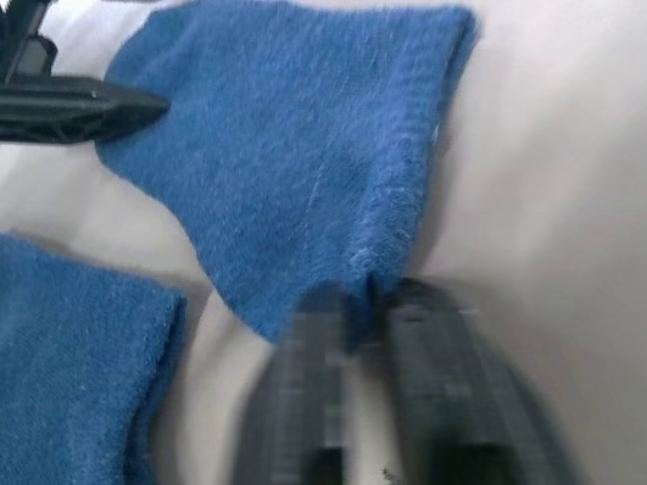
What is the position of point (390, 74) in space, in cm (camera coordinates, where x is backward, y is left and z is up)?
(-11.5, -1.6, 4.0)

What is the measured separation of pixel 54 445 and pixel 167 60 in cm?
12.7

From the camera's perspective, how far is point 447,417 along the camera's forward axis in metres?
0.06

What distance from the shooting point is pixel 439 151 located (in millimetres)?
106

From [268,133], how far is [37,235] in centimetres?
13.1

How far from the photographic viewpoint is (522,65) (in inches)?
4.16

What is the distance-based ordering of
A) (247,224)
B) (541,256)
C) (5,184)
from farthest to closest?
1. (5,184)
2. (247,224)
3. (541,256)

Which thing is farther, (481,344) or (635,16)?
(635,16)

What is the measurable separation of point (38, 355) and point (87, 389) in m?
0.03

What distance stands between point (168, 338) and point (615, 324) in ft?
0.34

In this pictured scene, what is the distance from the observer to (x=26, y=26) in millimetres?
195

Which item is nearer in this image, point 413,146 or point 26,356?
point 413,146

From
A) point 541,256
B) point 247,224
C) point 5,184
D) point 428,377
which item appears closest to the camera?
point 428,377

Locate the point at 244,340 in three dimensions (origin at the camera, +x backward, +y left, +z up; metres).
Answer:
(-0.120, 0.020, -0.025)

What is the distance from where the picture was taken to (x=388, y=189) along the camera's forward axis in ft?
0.33

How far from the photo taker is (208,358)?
0.411 ft

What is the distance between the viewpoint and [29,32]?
19.5 centimetres

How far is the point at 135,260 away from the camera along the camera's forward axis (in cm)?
16.5

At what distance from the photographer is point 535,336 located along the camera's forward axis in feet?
0.28

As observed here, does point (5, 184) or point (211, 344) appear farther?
point (5, 184)

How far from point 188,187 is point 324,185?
0.157 ft

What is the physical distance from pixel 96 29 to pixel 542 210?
0.788ft

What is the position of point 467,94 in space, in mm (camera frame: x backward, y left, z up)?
(-109, -32, 33)
